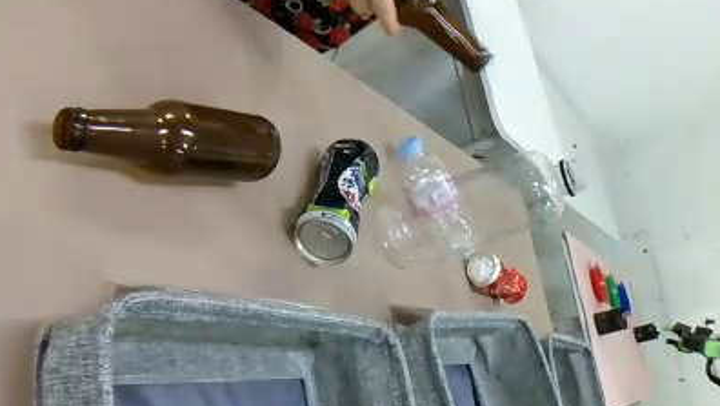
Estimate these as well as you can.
The width across the black can works out to 1.9 inches.
The depth of the black can is 22.9 inches.
